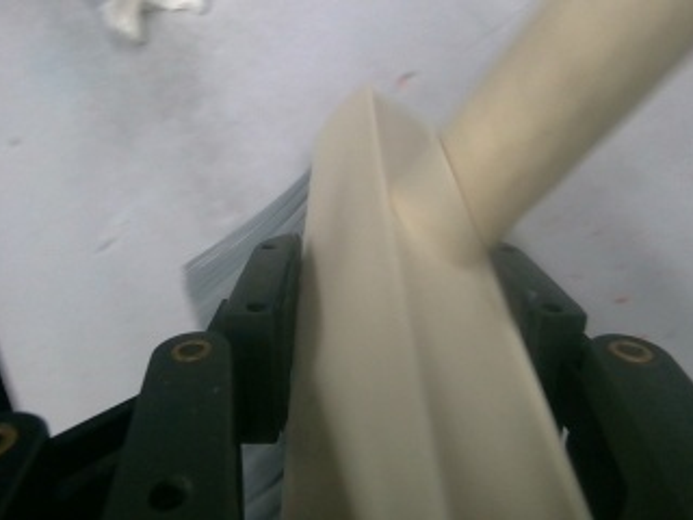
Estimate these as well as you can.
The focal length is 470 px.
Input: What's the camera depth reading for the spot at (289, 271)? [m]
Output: 0.091m, roughly.
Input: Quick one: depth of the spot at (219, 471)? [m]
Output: 0.051m.
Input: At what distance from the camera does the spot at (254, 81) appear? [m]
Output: Estimated at 0.185m.
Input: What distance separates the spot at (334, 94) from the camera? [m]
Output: Roughly 0.176m.
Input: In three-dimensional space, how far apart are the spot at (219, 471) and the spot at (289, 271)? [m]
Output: 0.045m
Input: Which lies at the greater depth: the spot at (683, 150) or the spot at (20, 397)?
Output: The more distant is the spot at (20, 397).
